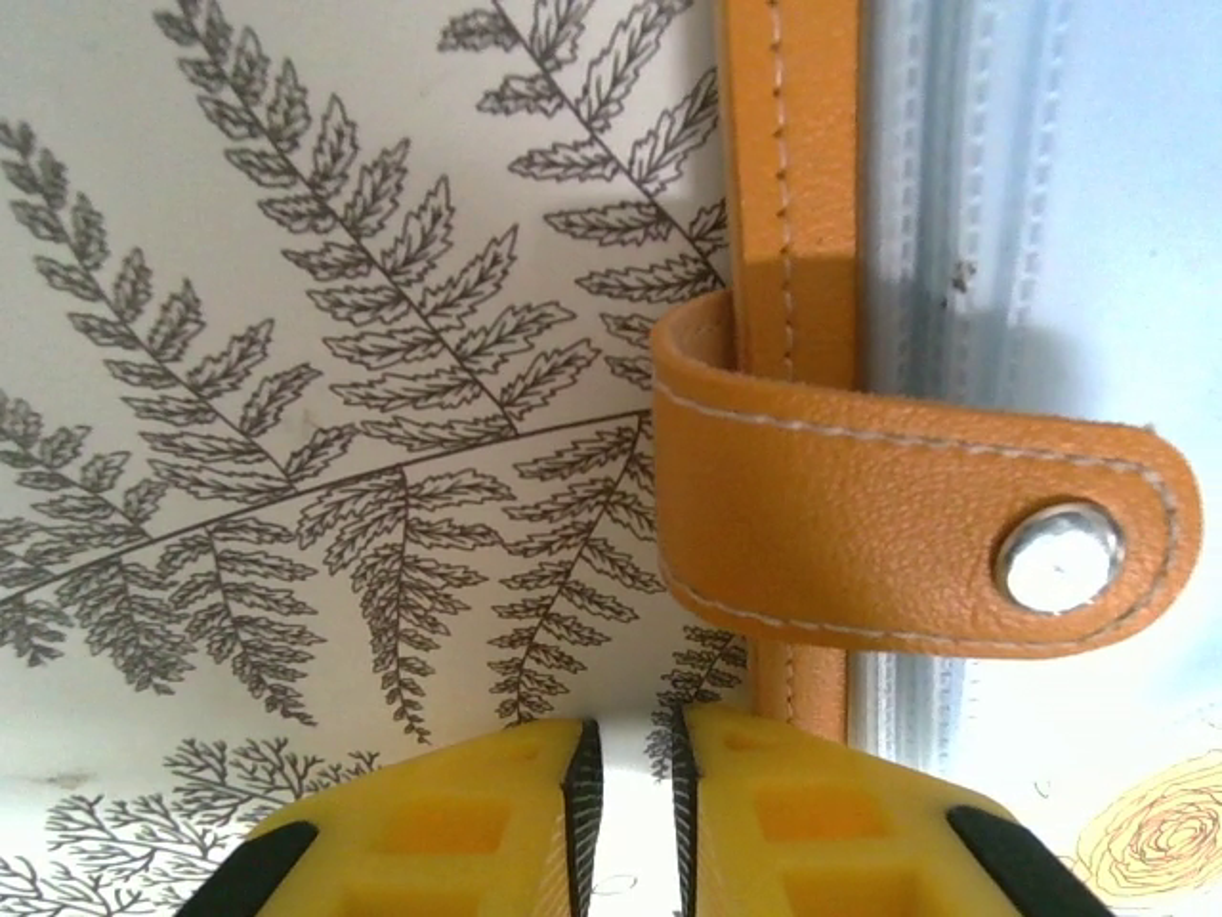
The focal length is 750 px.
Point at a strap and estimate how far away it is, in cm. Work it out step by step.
Location: (829, 516)
Edges: (658, 438), (1167, 603)
Apparent span = √((1167 − 658)² + (603 − 438)²) = 535 px
True span ≈ 4.1 cm
Depth = focal length × true span ÷ apparent span = 750 × 4.1 ÷ 535 = 5.7 cm
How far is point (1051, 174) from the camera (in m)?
0.063
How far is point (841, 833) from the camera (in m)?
0.071
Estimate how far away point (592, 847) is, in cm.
9.3
